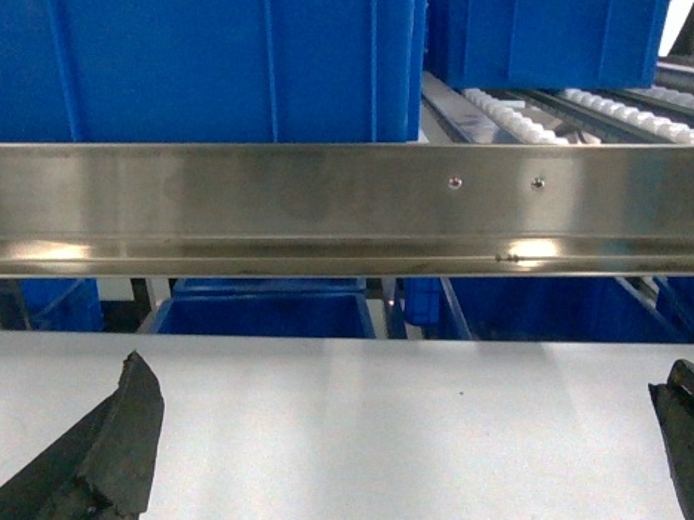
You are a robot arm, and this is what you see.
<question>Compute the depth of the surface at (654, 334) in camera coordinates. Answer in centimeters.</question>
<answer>The camera is 99.3 cm from the surface at (654, 334).</answer>
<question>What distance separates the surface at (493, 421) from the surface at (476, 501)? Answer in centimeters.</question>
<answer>roughly 7.2 cm</answer>
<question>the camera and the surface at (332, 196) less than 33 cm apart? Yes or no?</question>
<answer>no</answer>
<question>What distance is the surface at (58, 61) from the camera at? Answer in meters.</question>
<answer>The surface at (58, 61) sits about 0.385 m away.</answer>
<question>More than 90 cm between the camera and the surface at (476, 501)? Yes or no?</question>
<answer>no</answer>
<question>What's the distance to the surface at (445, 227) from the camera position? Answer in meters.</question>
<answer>That's 0.430 m.</answer>
